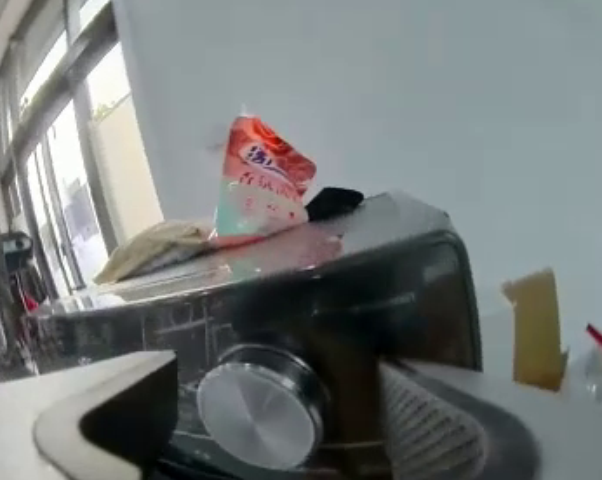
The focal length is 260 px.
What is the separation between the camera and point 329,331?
115 mm

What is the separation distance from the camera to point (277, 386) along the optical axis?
0.107 metres

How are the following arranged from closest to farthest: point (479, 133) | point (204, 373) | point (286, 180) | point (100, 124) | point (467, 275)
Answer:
1. point (467, 275)
2. point (204, 373)
3. point (286, 180)
4. point (479, 133)
5. point (100, 124)

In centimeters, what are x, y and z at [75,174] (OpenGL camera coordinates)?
(-191.3, 55.7, -174.9)

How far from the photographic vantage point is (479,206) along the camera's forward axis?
2.396 feet

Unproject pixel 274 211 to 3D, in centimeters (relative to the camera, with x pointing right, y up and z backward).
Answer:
(-4.0, 4.2, -38.2)

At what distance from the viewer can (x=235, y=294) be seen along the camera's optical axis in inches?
4.84

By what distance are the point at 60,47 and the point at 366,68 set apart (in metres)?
2.859

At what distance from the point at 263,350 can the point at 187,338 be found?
0.049 metres

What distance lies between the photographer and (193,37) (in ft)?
2.832

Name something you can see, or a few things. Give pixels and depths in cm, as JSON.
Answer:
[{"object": "dial", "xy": [256, 413], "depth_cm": 10.8}]

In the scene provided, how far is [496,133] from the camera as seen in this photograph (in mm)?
669

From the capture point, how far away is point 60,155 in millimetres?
1804

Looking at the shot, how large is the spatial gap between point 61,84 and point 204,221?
8.301 ft

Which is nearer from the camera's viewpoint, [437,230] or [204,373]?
[437,230]

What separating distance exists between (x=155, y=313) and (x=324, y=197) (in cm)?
31.6

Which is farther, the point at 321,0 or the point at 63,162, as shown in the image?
the point at 63,162

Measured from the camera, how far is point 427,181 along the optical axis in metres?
0.764
